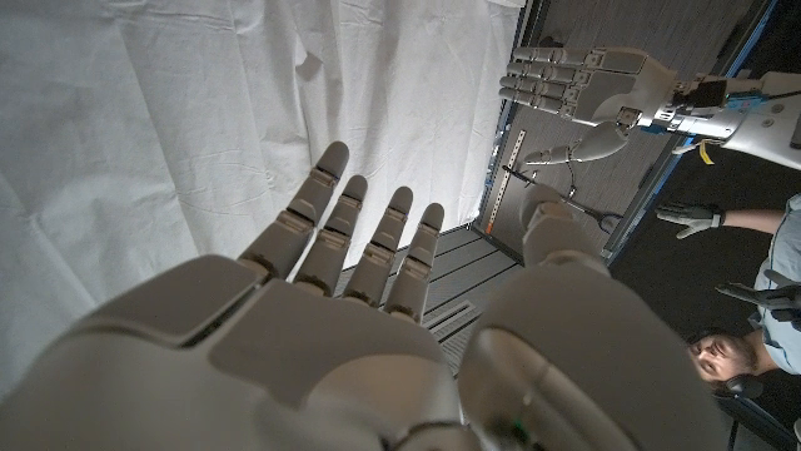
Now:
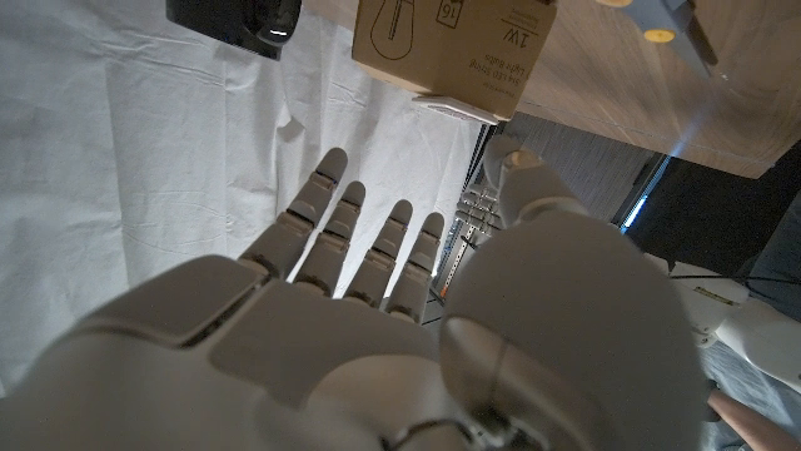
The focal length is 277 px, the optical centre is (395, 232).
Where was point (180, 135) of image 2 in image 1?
[206, 93]
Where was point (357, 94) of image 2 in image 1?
[371, 11]
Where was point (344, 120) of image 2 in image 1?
[362, 46]
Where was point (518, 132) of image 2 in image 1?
[561, 29]
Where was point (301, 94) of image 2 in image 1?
[312, 23]
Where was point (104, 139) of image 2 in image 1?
[140, 110]
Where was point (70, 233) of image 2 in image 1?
[138, 208]
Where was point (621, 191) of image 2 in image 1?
[701, 69]
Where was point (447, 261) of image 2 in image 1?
[490, 195]
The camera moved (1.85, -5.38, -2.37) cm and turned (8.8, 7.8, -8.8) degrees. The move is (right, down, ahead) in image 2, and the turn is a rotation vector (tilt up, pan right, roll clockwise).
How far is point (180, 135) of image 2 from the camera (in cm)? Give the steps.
In image 1: (206, 93)
Lens distortion: small, but non-square pixels can throw off triangulation
Estimated depth ≈ 57.2 cm
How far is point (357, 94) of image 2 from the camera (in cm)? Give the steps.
In image 1: (371, 11)
Lens distortion: small, but non-square pixels can throw off triangulation
Estimated depth ≈ 78.3 cm
